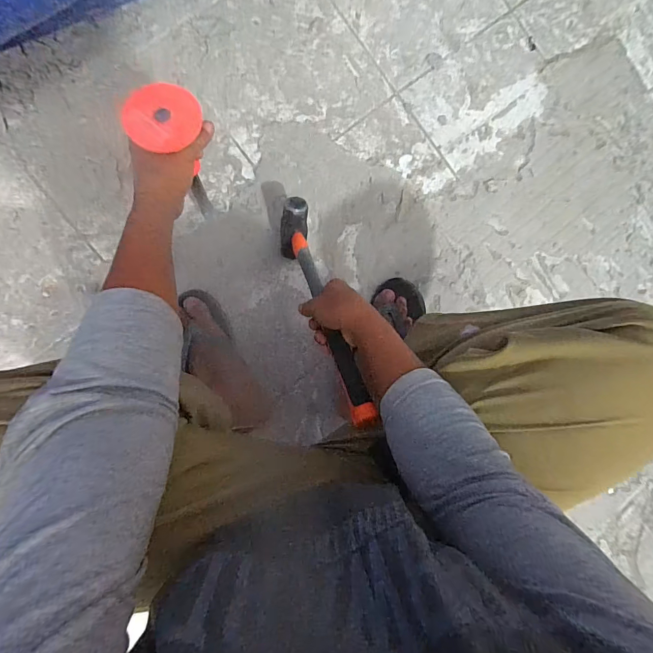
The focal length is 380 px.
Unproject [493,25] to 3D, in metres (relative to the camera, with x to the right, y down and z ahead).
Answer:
(0.324, -0.587, 0.729)

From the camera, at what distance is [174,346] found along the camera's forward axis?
345 mm

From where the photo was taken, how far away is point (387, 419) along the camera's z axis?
412 millimetres

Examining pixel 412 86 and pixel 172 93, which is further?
pixel 412 86

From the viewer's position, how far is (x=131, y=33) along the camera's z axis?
61.8 centimetres

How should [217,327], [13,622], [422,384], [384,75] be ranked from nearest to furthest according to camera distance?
[13,622]
[422,384]
[217,327]
[384,75]

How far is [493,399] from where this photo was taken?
394 millimetres

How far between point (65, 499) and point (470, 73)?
2.901 feet

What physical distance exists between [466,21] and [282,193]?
0.500 metres

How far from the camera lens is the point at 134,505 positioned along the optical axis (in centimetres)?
23.5

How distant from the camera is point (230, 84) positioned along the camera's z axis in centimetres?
65.8

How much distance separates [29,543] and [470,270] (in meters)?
0.720

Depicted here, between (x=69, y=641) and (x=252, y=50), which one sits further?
(x=252, y=50)

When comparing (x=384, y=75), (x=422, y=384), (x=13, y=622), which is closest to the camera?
(x=13, y=622)

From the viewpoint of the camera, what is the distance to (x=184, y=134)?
395mm

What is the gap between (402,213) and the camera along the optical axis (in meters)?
0.711

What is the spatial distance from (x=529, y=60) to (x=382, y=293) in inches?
22.12

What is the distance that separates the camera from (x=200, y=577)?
258mm

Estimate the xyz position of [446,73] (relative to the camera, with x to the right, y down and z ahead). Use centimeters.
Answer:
(22.9, -48.5, 72.0)

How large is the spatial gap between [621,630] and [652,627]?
1.7cm

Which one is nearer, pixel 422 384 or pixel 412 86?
pixel 422 384

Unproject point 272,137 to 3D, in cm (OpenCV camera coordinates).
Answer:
(-9.6, -33.6, 67.3)

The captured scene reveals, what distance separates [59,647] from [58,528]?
53mm
